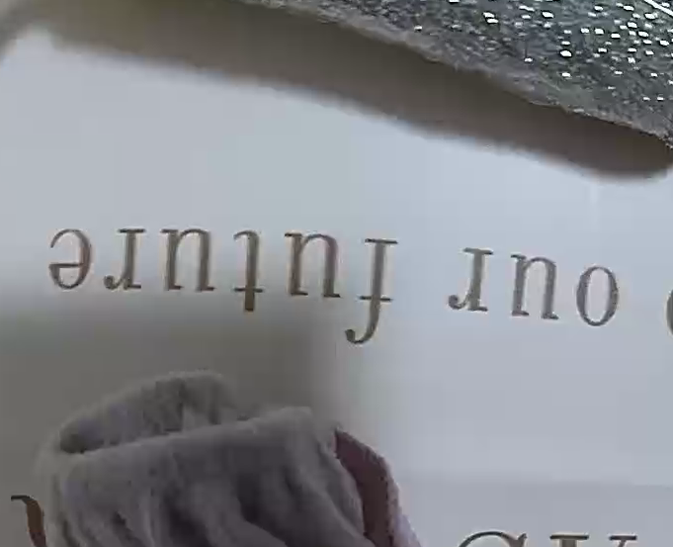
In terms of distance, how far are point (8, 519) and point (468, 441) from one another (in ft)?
0.280

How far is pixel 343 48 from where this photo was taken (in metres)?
0.097

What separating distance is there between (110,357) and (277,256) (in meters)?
0.032

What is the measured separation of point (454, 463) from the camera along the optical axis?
96mm

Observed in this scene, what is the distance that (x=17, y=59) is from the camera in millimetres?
95

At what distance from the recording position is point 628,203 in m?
0.098

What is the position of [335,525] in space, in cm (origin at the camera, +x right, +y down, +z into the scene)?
(0.0, 3.4, 7.7)

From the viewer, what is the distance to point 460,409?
3.76 inches

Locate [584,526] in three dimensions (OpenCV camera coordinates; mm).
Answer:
(46, 44, 96)

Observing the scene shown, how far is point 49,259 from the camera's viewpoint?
0.309 feet

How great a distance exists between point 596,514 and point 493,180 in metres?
0.062

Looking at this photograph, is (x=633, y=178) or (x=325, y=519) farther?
(x=633, y=178)

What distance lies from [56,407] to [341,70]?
0.073 m

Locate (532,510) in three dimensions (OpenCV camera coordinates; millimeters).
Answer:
(35, 40, 96)

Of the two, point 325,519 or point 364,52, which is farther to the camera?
point 364,52

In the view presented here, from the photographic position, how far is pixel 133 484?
71 millimetres

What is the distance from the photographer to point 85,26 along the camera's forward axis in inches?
3.75

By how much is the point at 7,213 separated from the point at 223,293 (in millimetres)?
42

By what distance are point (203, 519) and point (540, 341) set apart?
6.0 cm

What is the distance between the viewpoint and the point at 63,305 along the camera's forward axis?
9.4 centimetres
